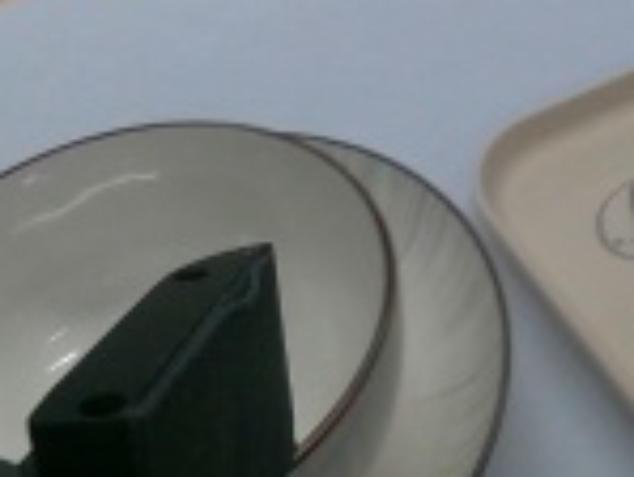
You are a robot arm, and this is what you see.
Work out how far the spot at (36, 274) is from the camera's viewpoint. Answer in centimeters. 23.7
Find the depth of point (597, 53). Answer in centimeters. 34.2
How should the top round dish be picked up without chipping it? Grip the rim gently and lift slowly.
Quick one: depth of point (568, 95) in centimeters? 30.8
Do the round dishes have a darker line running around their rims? Yes, both have a thin dark rim.
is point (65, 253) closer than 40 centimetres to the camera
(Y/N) Y.
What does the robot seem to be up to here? It seems to be reaching over the stacked dishes, perhaps to pick one up.
